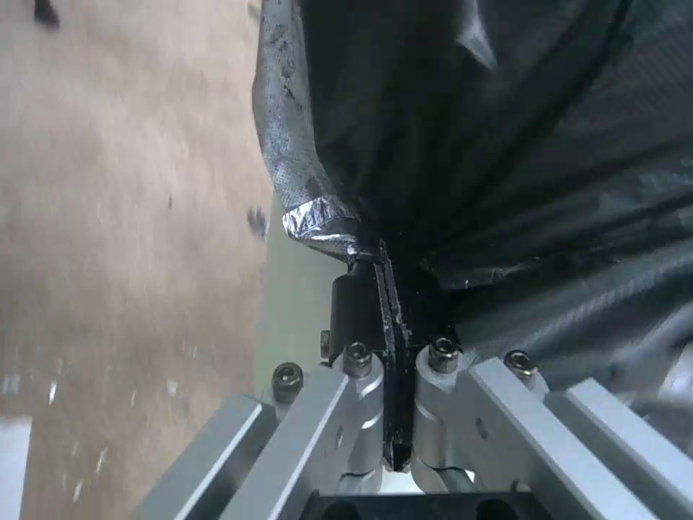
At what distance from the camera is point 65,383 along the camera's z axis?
393 mm

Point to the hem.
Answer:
[321,219]

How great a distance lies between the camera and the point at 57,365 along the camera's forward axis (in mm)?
395

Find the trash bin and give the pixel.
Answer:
[289,304]
